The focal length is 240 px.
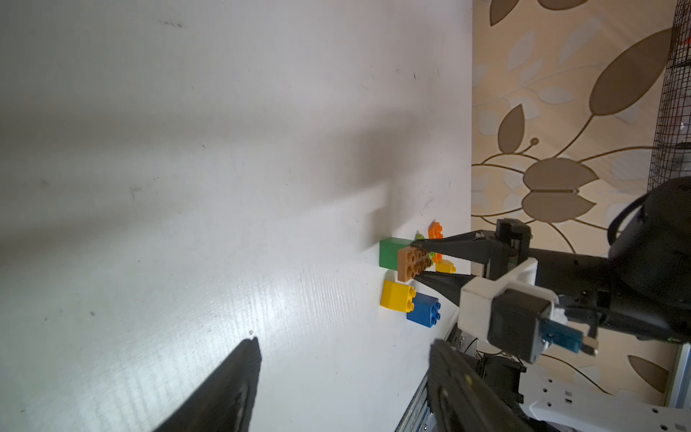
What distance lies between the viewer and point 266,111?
0.570 ft

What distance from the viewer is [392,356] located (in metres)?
0.348

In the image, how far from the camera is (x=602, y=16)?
482 mm

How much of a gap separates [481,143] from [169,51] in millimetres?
724

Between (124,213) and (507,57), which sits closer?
(124,213)

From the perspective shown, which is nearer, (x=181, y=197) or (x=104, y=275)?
(x=104, y=275)

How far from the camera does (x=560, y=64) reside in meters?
0.535

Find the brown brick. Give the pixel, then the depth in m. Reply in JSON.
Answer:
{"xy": [412, 263], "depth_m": 0.282}

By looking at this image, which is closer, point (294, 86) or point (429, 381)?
point (429, 381)

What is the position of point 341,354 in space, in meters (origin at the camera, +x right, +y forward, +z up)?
(-0.004, 0.257, -0.139)

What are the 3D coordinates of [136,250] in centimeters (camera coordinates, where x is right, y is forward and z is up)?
(-10.7, 12.3, -1.7)

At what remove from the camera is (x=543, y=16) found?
0.534 m

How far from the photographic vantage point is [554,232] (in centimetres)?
61.1

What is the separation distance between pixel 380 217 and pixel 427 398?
0.379 m

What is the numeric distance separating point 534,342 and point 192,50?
0.264 metres

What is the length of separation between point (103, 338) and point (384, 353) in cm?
29.8

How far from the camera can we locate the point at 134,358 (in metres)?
0.125

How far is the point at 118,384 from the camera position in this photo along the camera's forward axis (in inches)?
4.77
